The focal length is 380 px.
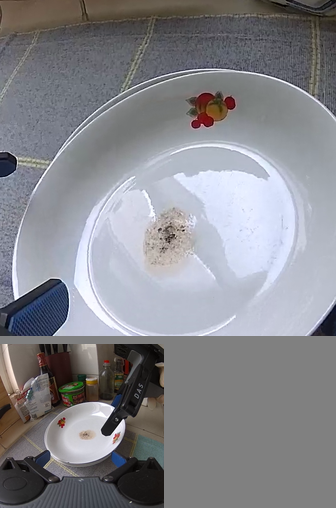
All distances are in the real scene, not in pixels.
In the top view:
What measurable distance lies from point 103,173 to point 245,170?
0.080m

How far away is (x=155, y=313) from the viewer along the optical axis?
172mm

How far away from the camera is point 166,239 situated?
0.192 metres

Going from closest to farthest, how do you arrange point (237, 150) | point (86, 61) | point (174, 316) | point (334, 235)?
point (334, 235) → point (174, 316) → point (237, 150) → point (86, 61)

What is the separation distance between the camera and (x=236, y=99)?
198 mm

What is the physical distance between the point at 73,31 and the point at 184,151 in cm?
23.5

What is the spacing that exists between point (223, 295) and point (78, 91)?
0.735 feet

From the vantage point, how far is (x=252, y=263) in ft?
0.553

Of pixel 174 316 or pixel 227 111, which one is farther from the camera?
pixel 227 111

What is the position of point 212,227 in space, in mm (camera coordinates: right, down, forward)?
(22, 29, 187)

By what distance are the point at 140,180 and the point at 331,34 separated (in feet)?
0.605

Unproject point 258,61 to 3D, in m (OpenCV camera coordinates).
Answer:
(0.067, -0.080, 0.273)

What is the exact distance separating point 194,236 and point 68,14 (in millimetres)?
319

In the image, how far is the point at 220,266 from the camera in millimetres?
174

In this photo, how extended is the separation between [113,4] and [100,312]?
0.316 meters

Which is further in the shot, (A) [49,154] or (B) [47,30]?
(B) [47,30]

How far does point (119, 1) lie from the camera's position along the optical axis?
1.234 feet

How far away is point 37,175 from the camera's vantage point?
290 millimetres

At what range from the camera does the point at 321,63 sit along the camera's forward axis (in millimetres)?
254

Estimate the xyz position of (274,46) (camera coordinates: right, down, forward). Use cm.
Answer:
(8.0, -9.4, 27.5)

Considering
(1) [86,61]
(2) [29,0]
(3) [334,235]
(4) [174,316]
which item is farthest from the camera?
(2) [29,0]

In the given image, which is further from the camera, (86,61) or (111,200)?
(86,61)

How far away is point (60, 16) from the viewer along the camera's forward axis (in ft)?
1.314
